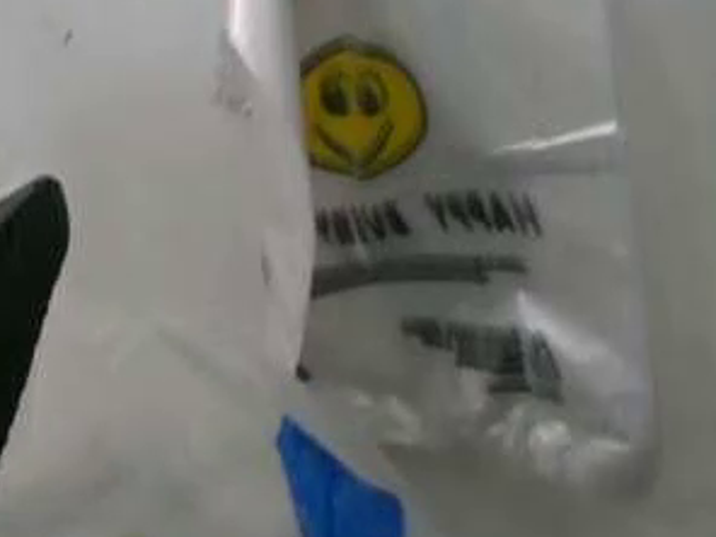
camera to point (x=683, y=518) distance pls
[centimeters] 46.1 centimeters
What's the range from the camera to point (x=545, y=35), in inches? 14.9 inches
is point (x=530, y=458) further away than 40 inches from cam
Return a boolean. False
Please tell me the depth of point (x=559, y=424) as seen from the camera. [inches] 17.3 inches
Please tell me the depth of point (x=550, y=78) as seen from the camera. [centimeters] 38.4 centimeters
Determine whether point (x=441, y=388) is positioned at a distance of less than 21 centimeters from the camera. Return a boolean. False
